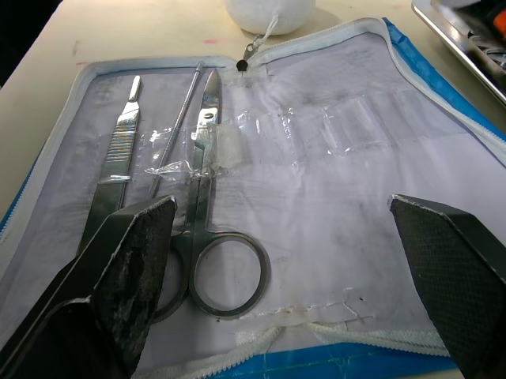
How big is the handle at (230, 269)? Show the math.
Real size ≈ 2.7 cm
Opposite edges: (224, 318), (235, 232)
Apparent size = √((235 - 224)² + (318 - 232)²) = 87 px
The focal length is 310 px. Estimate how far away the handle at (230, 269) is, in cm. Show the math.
Distance from the camera = focal length · real size / apparent size = 310 · 2.7 / 87 = 9.6 cm
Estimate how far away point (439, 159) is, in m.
0.116
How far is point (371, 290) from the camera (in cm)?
9.0
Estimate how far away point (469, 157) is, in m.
0.115
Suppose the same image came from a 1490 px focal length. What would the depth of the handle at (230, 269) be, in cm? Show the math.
Distance from the camera = focal length · real size / apparent size = 1490 · 2.7 / 87 = 46.2 cm
